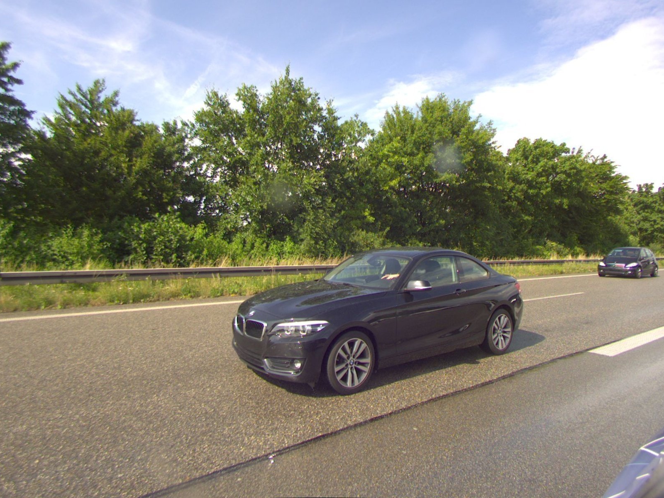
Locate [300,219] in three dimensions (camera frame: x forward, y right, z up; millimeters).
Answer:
(17823, -1395, 1240)

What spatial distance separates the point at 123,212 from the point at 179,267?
3.42m

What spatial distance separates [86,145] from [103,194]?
69.6 inches

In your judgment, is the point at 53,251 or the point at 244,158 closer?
the point at 53,251

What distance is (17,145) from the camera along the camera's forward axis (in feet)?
42.3

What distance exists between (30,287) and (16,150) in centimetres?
611

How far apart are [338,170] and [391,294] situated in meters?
16.1

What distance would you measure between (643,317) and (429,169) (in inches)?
591

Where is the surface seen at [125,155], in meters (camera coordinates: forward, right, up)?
(16.32, -8.32, 3.63)

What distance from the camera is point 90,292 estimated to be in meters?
10.0

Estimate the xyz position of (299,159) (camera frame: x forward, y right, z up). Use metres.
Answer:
(19.57, -1.58, 4.10)

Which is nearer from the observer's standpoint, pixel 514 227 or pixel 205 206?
pixel 205 206

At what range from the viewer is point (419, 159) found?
21.6 meters

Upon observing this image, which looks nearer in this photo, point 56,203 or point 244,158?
point 56,203

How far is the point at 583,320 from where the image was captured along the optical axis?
823cm

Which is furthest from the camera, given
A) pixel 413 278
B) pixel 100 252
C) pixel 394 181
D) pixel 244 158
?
pixel 394 181

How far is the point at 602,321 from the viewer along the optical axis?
8361 mm

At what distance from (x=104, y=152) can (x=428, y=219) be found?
16533 mm

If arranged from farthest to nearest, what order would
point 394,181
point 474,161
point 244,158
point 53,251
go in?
point 474,161, point 394,181, point 244,158, point 53,251

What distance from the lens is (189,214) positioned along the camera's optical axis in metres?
18.7

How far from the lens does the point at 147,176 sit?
15.9 m

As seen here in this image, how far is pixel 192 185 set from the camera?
60.9 feet

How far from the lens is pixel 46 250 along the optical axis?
39.6 feet
